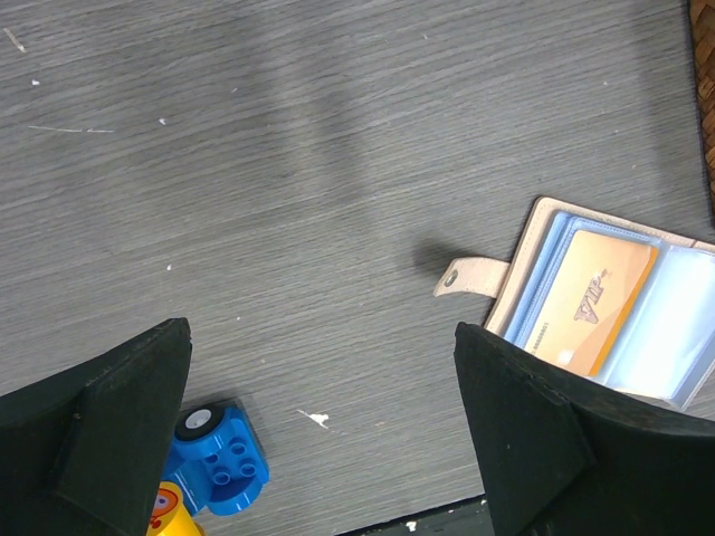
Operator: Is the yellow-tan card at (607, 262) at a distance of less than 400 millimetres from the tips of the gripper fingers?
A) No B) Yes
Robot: B
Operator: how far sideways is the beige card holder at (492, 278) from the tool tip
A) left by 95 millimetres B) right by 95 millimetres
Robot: B
